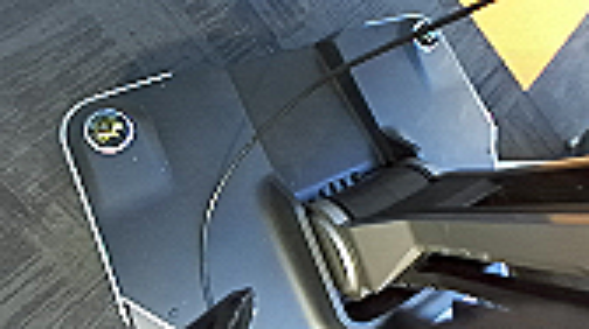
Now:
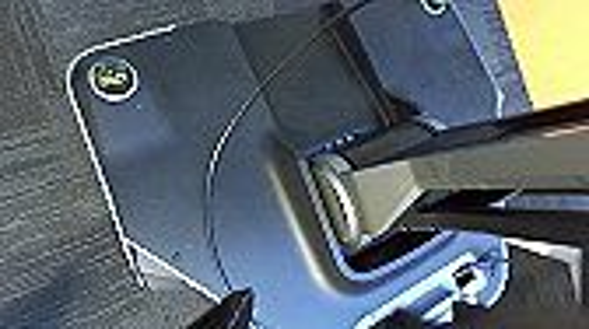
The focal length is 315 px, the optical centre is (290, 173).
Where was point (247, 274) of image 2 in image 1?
out of view
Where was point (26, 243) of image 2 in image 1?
out of view
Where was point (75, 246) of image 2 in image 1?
out of view
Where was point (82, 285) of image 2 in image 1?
out of view
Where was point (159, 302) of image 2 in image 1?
out of view
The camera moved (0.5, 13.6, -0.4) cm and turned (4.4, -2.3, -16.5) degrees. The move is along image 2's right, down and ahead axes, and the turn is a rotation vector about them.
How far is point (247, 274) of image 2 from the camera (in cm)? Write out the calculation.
Match in image 1: out of view, so can't triangulate
Estimated depth ~ 38.7 cm
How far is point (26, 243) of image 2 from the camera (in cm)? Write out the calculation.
Match in image 1: out of view, so can't triangulate
Estimated depth ~ 56.9 cm
